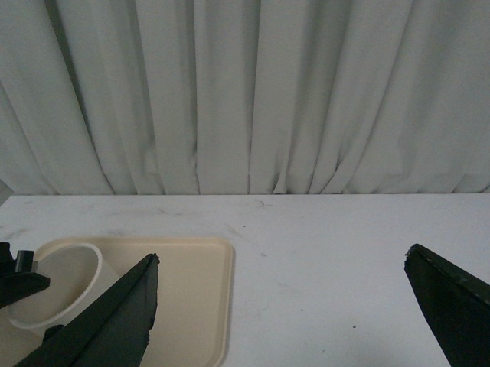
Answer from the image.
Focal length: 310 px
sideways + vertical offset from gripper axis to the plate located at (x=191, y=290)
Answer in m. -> left: 0.081, then down: 0.254
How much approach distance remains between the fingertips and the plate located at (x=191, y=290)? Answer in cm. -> 20.6
